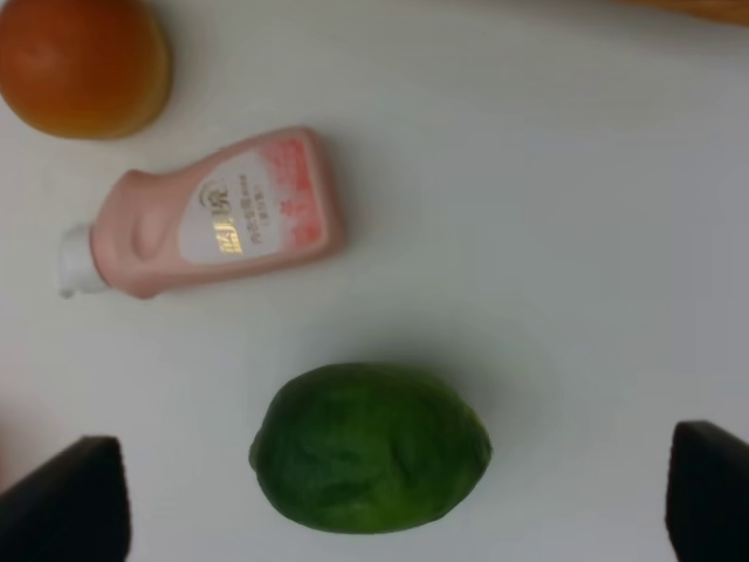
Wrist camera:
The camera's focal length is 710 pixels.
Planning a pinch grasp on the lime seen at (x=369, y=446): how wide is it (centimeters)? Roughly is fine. About 6 cm
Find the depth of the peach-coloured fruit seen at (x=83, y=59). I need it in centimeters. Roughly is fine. About 27 cm
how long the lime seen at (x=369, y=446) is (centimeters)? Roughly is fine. About 9 cm
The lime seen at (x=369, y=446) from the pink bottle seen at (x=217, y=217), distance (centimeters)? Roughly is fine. About 11 cm
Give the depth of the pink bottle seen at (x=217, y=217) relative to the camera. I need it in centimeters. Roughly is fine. About 28 cm
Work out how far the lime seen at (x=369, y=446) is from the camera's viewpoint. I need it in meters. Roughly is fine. About 0.24 m
